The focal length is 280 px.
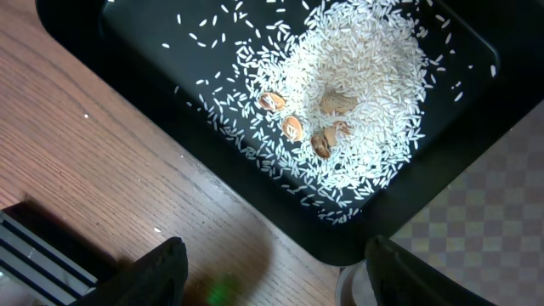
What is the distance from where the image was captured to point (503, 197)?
19.6cm

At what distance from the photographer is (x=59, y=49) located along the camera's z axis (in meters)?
0.22

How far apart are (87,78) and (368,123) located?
8.81 inches

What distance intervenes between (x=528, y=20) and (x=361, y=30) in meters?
0.09

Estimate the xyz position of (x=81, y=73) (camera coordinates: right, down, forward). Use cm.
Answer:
(-15.7, -6.5, 22.3)

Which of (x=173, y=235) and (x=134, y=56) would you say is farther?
(x=173, y=235)

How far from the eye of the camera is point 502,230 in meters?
0.20

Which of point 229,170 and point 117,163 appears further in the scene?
point 117,163

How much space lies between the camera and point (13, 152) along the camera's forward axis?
9.71 inches

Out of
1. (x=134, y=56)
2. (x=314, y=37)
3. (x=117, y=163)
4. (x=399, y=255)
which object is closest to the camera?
(x=399, y=255)

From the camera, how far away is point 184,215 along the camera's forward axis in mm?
238

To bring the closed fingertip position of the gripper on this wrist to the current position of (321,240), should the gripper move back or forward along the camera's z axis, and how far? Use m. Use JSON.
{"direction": "forward", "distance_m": 0.106}

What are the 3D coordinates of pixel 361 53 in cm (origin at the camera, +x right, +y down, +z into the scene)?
(5.9, -6.7, 18.5)

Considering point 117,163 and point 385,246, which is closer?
point 385,246

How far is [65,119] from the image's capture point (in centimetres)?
23.3

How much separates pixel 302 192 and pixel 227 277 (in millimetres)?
107

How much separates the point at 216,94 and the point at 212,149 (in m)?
0.04

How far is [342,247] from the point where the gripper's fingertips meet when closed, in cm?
12.0

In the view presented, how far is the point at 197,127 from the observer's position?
21.1 centimetres

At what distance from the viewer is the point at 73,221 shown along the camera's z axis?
0.25m

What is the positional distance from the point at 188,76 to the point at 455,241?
0.24 metres

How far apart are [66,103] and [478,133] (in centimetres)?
30.9

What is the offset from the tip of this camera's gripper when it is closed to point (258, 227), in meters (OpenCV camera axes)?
(-0.012, 0.028, 0.136)

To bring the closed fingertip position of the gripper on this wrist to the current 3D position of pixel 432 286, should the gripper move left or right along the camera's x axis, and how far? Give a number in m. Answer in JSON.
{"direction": "right", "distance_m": 0.034}

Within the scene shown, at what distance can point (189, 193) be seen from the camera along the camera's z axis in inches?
9.18

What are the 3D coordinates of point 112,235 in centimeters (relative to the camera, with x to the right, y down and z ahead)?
(-14.8, 7.4, 25.0)

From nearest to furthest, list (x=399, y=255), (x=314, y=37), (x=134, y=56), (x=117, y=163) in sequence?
(x=399, y=255) < (x=314, y=37) < (x=134, y=56) < (x=117, y=163)
